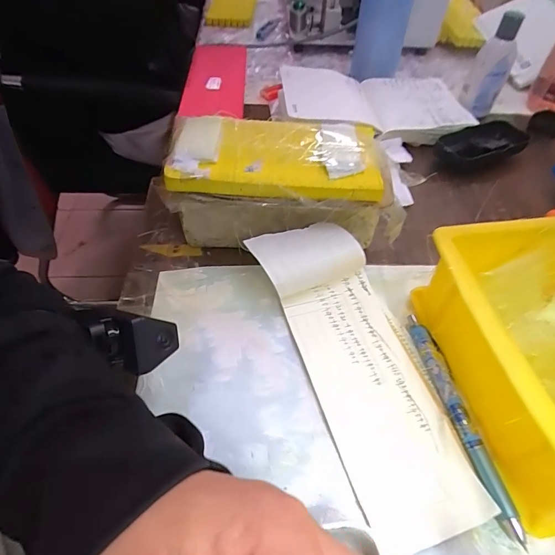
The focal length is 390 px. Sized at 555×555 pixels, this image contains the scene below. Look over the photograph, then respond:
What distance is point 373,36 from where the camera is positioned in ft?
1.660

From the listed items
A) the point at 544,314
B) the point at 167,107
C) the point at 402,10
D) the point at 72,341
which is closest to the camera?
the point at 72,341

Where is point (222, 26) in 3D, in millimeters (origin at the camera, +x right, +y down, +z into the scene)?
(-98, -446, 687)

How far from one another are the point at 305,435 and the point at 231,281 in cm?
13.5

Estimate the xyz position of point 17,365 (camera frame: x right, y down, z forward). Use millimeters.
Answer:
(-122, 41, 182)

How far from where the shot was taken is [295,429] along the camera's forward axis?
245 mm

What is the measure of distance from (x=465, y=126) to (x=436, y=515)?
411mm

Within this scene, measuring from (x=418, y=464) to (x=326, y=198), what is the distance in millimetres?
180

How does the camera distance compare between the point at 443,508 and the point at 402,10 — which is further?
the point at 402,10

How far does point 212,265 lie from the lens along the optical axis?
330 millimetres

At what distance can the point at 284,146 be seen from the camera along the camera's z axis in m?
0.282

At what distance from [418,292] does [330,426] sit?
0.416 ft

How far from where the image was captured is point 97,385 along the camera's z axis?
198 mm

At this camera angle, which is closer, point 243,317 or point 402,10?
point 243,317

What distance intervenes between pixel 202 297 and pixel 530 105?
1.757 feet

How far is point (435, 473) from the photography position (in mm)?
226

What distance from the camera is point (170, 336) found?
23.4 centimetres

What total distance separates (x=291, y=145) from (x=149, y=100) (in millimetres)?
494

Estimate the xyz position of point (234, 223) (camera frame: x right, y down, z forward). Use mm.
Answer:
(-36, -44, 318)

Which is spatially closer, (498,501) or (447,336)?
(498,501)

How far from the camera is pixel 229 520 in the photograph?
10.1 centimetres

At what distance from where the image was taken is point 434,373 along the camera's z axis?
0.869 ft

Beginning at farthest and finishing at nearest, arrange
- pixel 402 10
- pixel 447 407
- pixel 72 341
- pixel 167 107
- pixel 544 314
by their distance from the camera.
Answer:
pixel 167 107 → pixel 402 10 → pixel 544 314 → pixel 447 407 → pixel 72 341
